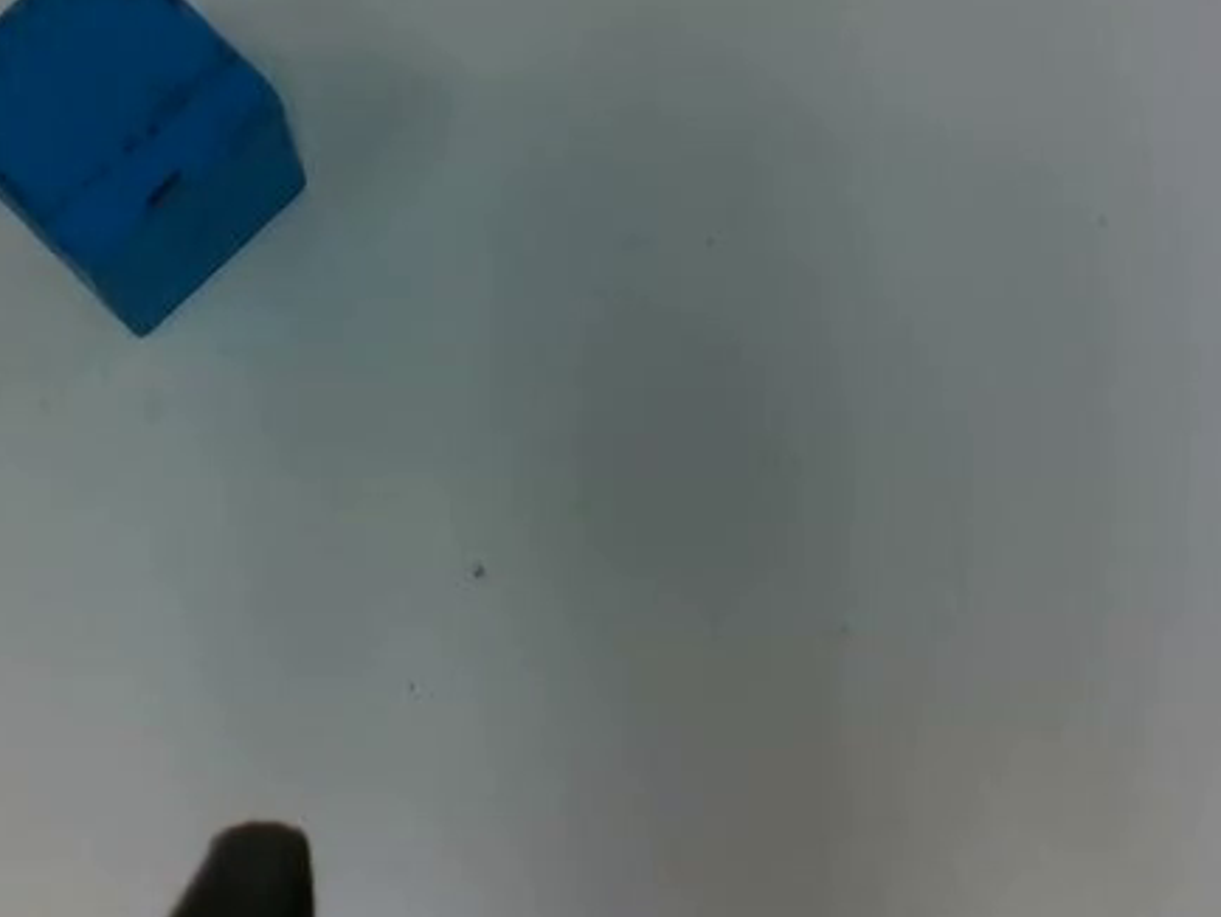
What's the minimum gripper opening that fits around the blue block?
65 mm

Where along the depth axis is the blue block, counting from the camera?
317 mm

